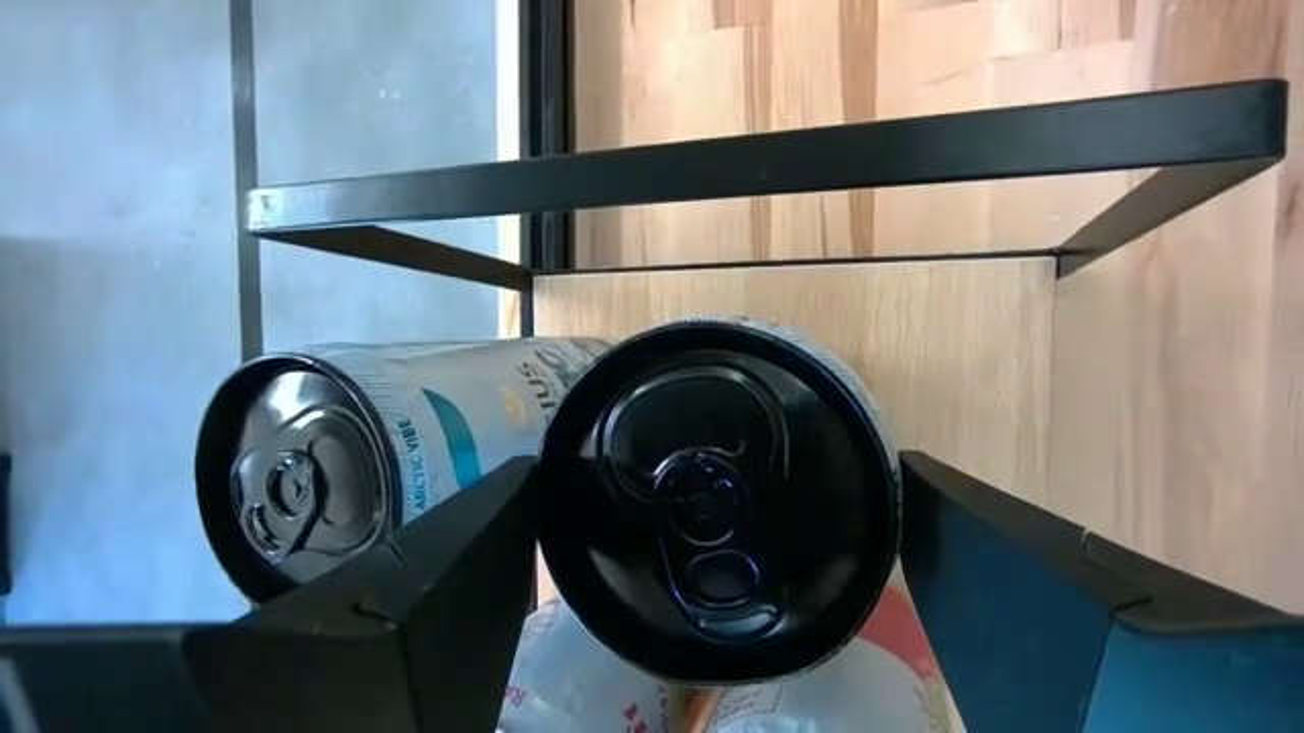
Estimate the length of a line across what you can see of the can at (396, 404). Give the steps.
Physical span ≈ 7.8 cm
Opposite edges: (202, 515), (510, 340)
Span in pixels = √((510 - 202)² + (515 - 340)²) = 354 px
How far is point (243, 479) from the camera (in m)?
0.131
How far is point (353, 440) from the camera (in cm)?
12.2
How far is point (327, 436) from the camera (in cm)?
12.3
